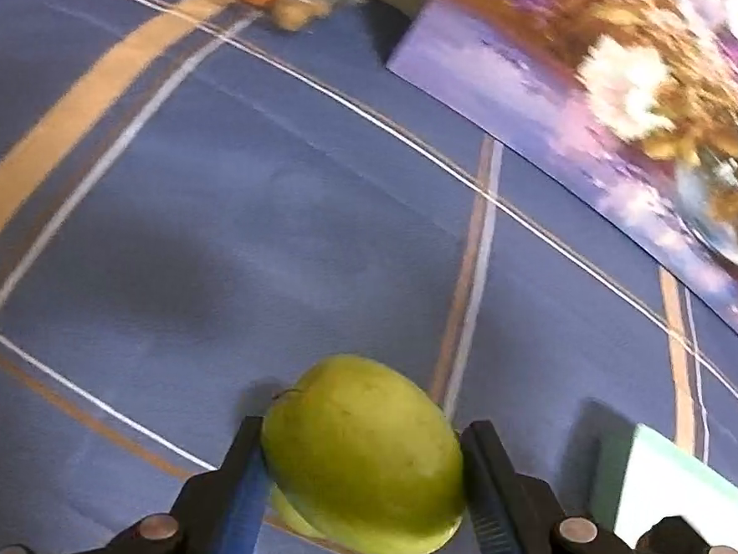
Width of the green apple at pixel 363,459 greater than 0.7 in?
Yes.

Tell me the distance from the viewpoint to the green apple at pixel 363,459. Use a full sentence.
The green apple at pixel 363,459 lies at roughly 9.2 cm from the camera.

